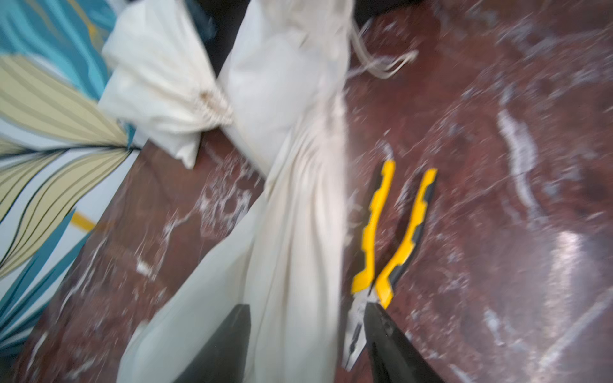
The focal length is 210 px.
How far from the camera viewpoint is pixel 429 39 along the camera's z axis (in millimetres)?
269

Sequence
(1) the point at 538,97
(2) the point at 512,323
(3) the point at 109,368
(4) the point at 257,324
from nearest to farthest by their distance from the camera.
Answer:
(4) the point at 257,324
(2) the point at 512,323
(1) the point at 538,97
(3) the point at 109,368

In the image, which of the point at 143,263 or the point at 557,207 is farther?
the point at 143,263

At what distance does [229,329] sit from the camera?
0.07 m

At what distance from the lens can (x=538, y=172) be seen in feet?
0.61

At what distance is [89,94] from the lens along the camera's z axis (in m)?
0.34

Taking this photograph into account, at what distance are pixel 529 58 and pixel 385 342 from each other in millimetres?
308

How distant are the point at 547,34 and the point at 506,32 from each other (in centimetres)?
3.5

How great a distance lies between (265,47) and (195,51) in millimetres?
75

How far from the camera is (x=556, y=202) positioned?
17.6 centimetres

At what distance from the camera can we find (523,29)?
0.23m

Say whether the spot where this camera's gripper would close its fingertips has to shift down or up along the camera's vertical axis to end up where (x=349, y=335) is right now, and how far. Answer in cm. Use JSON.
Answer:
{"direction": "down", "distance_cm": 6.4}

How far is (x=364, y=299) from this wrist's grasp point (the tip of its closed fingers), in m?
0.11

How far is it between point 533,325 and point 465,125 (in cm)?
16.8

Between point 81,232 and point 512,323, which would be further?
point 81,232

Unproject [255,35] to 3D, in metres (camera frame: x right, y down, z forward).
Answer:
(-0.052, -0.148, 0.219)

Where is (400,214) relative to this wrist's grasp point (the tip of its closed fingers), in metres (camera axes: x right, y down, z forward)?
(0.093, -0.029, 0.118)

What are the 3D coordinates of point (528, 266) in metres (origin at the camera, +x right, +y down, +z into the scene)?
(0.175, 0.055, 0.169)

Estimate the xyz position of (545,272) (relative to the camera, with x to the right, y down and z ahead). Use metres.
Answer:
(0.184, 0.058, 0.164)

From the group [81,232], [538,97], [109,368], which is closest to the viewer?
[538,97]

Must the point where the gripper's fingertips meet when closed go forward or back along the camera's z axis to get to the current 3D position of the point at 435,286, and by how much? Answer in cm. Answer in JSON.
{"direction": "forward", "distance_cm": 8.9}

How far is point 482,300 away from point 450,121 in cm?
16.1

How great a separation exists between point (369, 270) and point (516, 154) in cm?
16.8

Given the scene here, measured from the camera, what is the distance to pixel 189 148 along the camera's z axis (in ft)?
1.04

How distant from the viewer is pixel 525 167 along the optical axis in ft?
0.63

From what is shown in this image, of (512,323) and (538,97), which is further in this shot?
(538,97)

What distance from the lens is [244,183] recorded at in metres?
0.29
